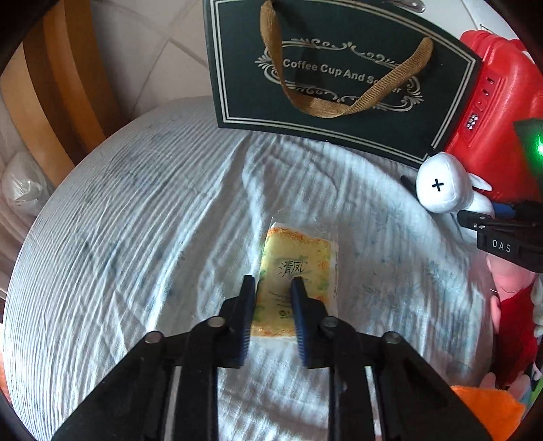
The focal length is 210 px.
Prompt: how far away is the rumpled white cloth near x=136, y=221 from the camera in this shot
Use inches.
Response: 6.3

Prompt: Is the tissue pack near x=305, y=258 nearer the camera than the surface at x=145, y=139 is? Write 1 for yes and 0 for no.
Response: 1

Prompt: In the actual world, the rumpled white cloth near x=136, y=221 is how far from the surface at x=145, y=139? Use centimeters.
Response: 14.5

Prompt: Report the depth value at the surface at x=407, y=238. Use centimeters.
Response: 15.3

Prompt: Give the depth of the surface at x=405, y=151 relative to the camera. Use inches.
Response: 7.6

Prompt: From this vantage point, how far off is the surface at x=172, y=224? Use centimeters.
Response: 15.9

